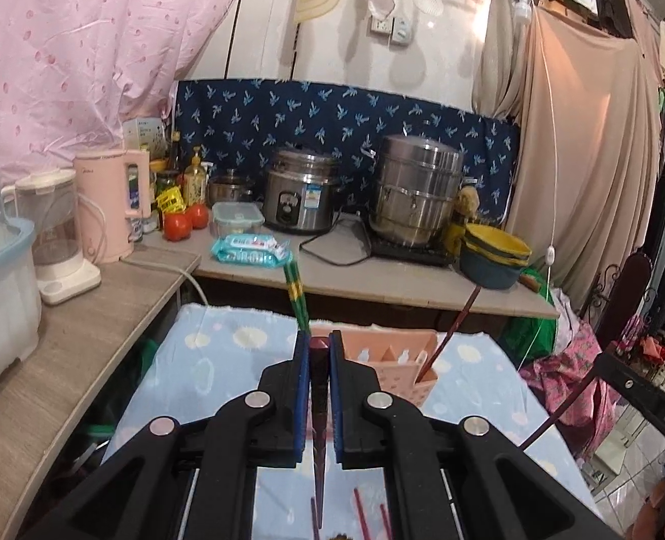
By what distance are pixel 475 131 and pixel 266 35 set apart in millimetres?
964

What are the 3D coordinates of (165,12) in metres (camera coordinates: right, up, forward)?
(-0.549, 0.859, 0.659)

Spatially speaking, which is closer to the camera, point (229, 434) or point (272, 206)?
point (229, 434)

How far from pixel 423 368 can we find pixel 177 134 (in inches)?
42.40

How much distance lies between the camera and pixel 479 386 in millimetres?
514

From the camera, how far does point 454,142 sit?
113.1 cm

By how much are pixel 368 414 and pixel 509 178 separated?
1.325 meters

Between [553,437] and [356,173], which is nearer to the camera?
[553,437]

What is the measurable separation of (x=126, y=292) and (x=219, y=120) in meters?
0.880

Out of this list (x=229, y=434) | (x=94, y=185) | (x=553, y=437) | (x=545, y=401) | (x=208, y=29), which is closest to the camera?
(x=229, y=434)

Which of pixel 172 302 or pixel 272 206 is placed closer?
pixel 172 302

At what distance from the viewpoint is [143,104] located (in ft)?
2.827

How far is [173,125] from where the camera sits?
1082mm

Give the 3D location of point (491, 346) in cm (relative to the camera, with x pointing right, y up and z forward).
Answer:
(37.1, -18.1, 64.6)

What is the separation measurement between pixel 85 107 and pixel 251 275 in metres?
0.647

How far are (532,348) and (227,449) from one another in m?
1.170

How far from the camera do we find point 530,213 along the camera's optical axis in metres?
1.103

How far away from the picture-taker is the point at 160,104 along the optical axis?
3.158ft

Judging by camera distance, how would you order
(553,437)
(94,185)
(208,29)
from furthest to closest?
(208,29)
(94,185)
(553,437)

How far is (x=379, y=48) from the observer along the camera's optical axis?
3.478ft

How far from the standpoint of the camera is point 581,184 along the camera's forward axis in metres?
1.011

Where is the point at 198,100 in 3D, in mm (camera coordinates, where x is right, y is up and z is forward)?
(-536, 683, 1041)

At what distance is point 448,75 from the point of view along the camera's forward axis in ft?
3.650
